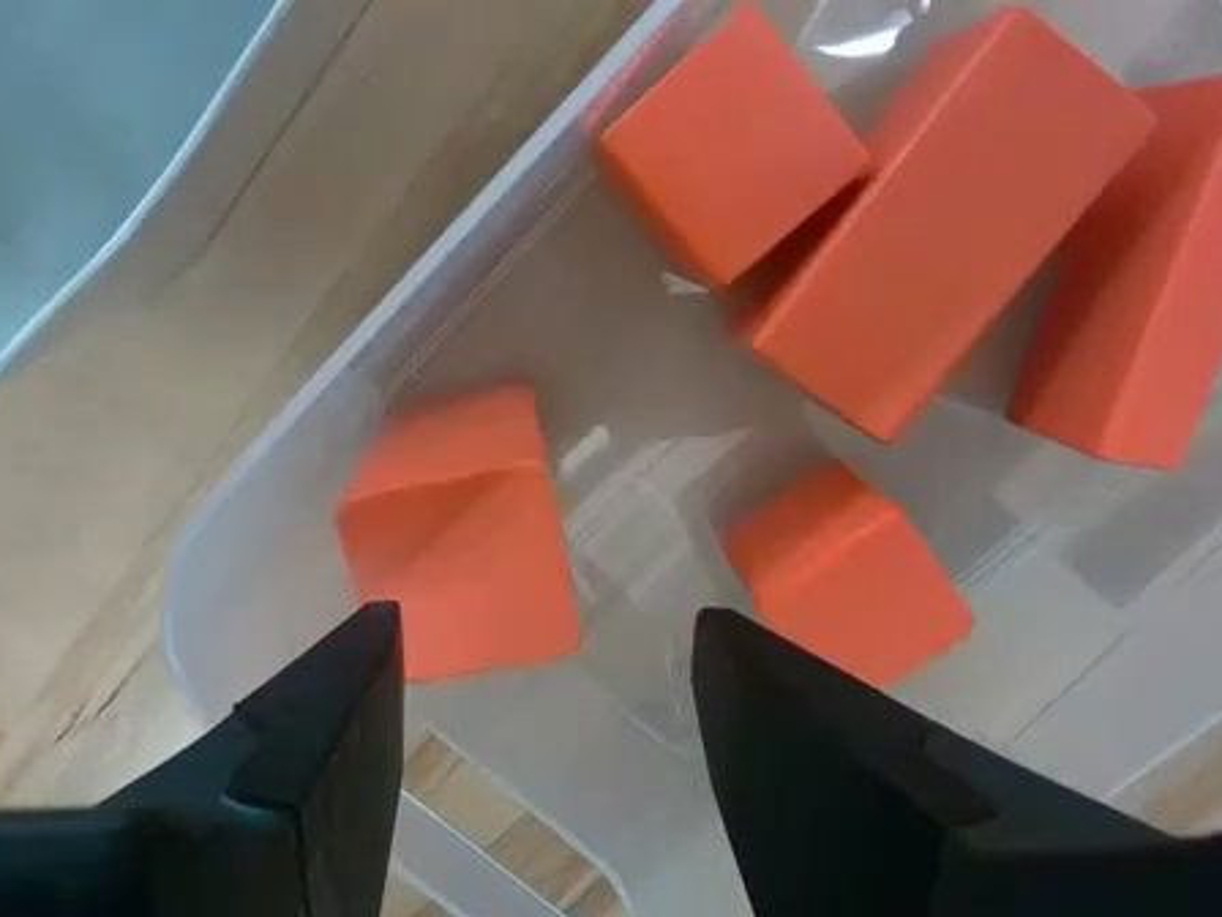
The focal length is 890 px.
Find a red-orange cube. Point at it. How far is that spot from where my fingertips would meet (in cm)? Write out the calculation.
Where the fingertips would meet: pixel (579, 653), depth ≈ 11.0 cm
Red-orange cube: pixel (833, 560), depth ≈ 15.2 cm
Ahead = object depth - fingertip depth = 15.2 - 11.0 = 4.2 cm
Right of the fingertips ≈ 4.8 cm
Down from the fingertips ≈ -0.8 cm
Straight-line distance = √(ahead² + right² + down²) = √(4.2² + 4.8² + (-0.8)²) = 6.4 cm
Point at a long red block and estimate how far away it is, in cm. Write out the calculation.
Location: (1010, 132)
Edges: (874, 165), (1019, 285)
Apparent size = √((1019 - 874)² + (285 - 165)²) = 188 px
Physical size ≈ 3.0 cm
Depth = focal length × physical size / apparent size = 890 × 3.0 / 188 = 14.2 cm
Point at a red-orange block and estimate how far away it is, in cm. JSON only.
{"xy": [1166, 255], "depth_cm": 14.0}
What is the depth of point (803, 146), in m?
0.13
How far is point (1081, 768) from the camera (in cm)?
20.9
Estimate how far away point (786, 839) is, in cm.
8.1
